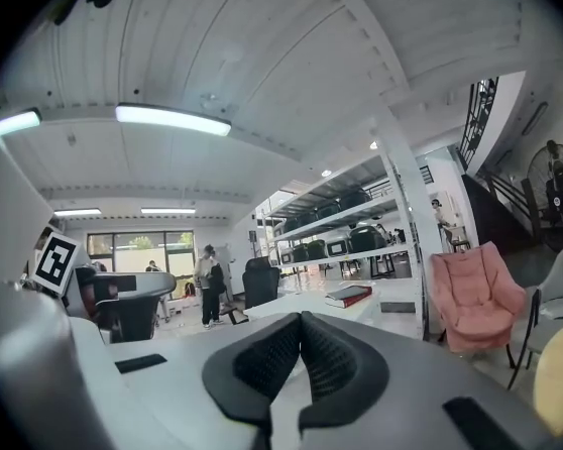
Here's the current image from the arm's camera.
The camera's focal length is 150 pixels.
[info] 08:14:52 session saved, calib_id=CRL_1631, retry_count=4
Q1. Need depth of the surface at (267, 102) from the camera. Answer in m. Round it.
A1. 1.7

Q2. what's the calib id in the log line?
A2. CRL_1631

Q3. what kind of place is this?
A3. it's a bright indoor workspace with a high white ceiling, shelves and desks.

Q4. Check which of the surface at (364, 255) and the surface at (252, 200) is farther from the camera.
A4. surface at (252, 200)

Q5. In this image, which is closer: the surface at (247, 162) or the point at (349, 296)?
A5. point at (349, 296)

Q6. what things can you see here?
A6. gripper fingers, an armchair, office chair, shelves, white table, ceiling lights, windows, a standing person, a black and white marker

Q7. Of the surface at (359, 244) and the surface at (242, 246), which one is farther from the camera?
A7. surface at (242, 246)

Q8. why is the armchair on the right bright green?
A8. it's not green, it's pink

